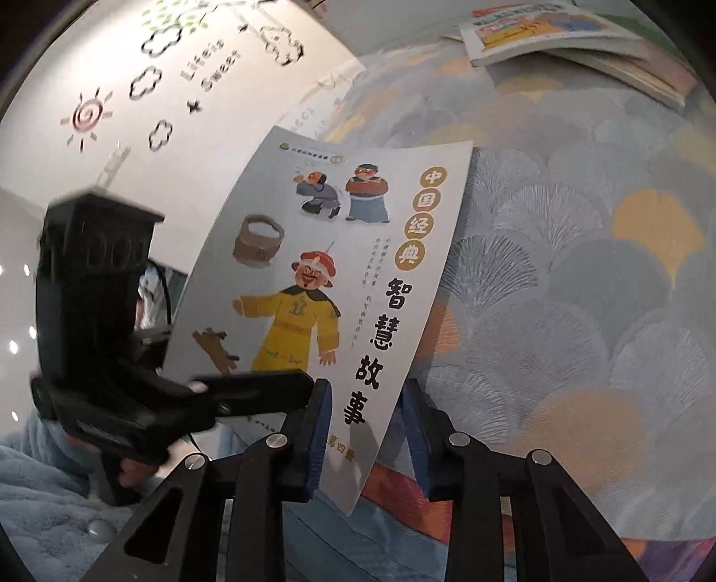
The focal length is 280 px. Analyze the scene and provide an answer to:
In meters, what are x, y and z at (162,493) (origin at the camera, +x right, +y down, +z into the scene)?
(-0.052, 0.047, 0.046)

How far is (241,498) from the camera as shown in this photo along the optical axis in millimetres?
50

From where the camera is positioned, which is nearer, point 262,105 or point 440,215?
point 440,215

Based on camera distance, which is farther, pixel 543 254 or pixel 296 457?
pixel 543 254

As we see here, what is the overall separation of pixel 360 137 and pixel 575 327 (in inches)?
8.56

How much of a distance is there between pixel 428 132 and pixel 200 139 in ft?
4.899

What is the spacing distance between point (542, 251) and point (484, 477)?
0.086 metres

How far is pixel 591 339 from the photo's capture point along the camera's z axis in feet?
0.234

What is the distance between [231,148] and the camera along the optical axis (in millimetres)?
1194

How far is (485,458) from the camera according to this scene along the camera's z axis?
6.3 cm

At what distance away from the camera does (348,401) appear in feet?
0.423

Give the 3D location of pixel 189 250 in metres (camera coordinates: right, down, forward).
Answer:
(-0.856, -0.318, 1.166)

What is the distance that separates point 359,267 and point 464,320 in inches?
2.73

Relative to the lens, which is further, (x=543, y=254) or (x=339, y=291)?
(x=339, y=291)

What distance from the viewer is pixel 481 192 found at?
0.117 m

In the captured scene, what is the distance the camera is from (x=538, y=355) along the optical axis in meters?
0.084

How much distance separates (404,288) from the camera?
132mm

